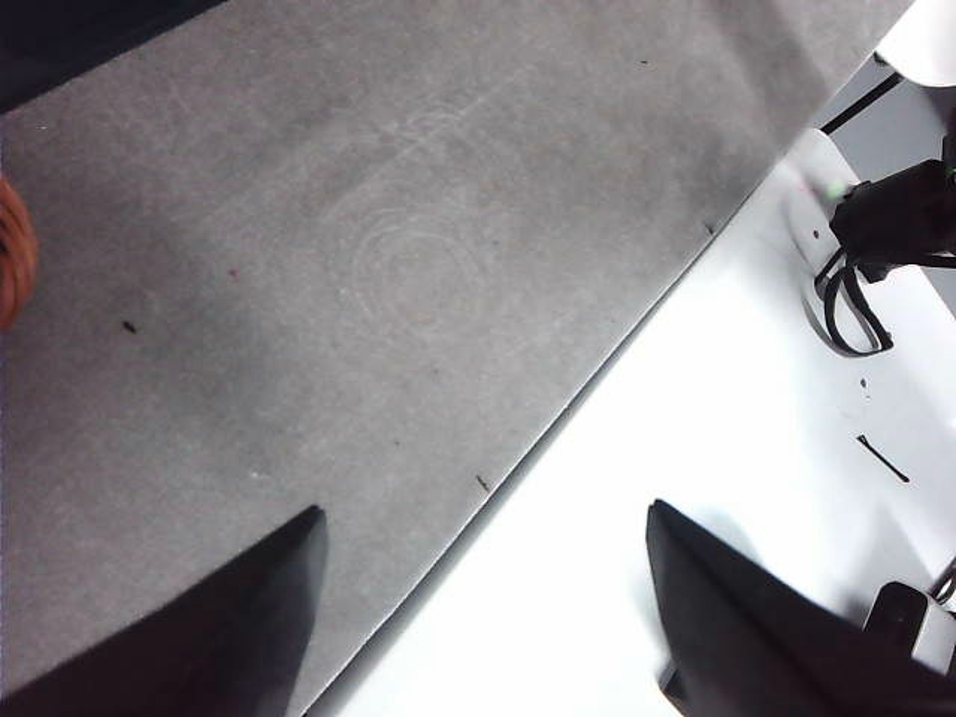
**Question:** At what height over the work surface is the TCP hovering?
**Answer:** Approximately 6.7 inches

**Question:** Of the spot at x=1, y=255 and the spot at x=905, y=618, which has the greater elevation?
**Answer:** The spot at x=1, y=255

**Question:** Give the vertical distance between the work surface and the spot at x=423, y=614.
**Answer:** Approximately 0.0 inches

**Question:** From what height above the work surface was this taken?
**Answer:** Approximately 11.0 inches

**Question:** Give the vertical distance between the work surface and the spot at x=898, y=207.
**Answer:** Approximately 1.7 inches

